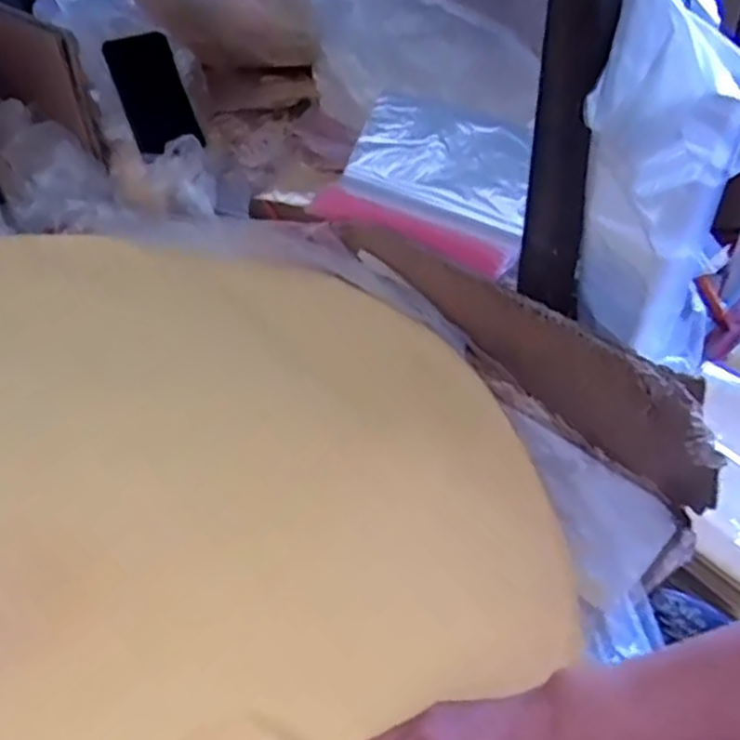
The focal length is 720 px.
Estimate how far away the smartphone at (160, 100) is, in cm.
87.8
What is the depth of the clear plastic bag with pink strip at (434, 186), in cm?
70.0
